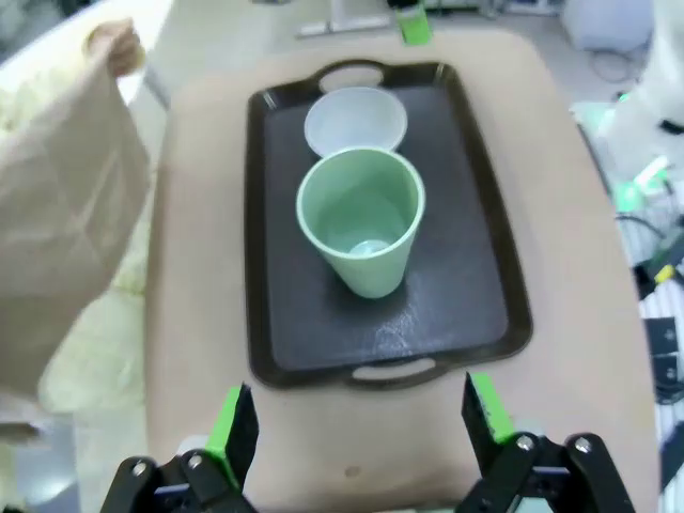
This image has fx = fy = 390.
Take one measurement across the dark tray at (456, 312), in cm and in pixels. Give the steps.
Actual span ~ 28.7 cm
Edges: (245, 229), (506, 218)
Span in pixels = sqrt((506 - 245)**2 + (229 - 218)**2) = 261 px
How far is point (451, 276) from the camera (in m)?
0.399
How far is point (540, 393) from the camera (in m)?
0.350
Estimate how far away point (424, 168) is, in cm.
44.7
